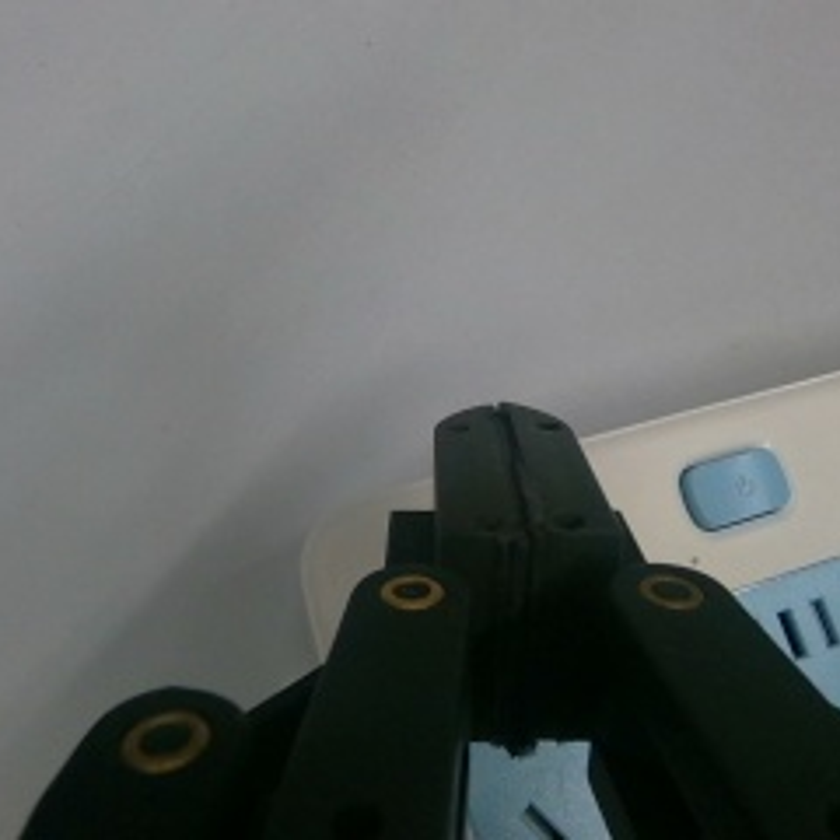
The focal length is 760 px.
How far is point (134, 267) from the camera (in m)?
0.162
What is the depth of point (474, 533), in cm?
7.8
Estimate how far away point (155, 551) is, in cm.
14.6
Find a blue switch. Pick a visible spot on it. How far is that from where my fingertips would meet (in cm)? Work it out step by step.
Where the fingertips would meet: at (492, 470), depth ~ 11.4 cm
Blue switch: at (733, 484), depth ~ 13.3 cm
Forward = object depth - fingertip depth = 13.3 - 11.4 = 1.9 cm
Right of the fingertips ~ 4.4 cm
Down from the fingertips ~ 0.4 cm
Distance = sqrt(forward**2 + right**2 + down**2) = sqrt(1.9**2 + 4.4**2 + 0.4**2) = 4.8 cm
